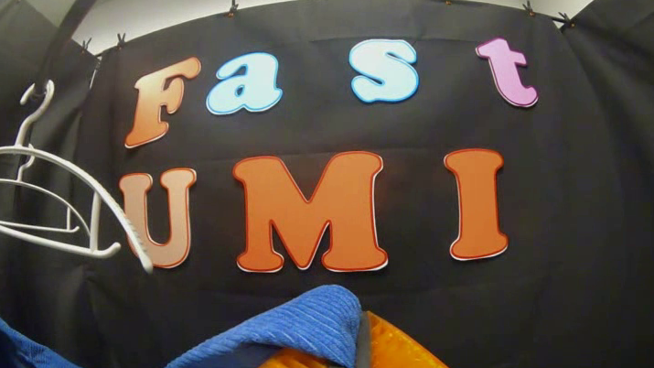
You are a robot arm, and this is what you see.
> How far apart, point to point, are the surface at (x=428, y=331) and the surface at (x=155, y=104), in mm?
The surface at (x=428, y=331) and the surface at (x=155, y=104) sit about 1111 mm from each other.
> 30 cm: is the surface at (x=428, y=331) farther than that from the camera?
yes
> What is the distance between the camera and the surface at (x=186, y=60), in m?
The distance from the camera to the surface at (x=186, y=60) is 0.866 m.
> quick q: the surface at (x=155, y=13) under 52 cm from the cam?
no
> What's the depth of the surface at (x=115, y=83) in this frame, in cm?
Along the camera's viewing axis, the surface at (x=115, y=83) is 92.5 cm out.
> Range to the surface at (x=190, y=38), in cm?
Along the camera's viewing axis, the surface at (x=190, y=38) is 90.3 cm out.
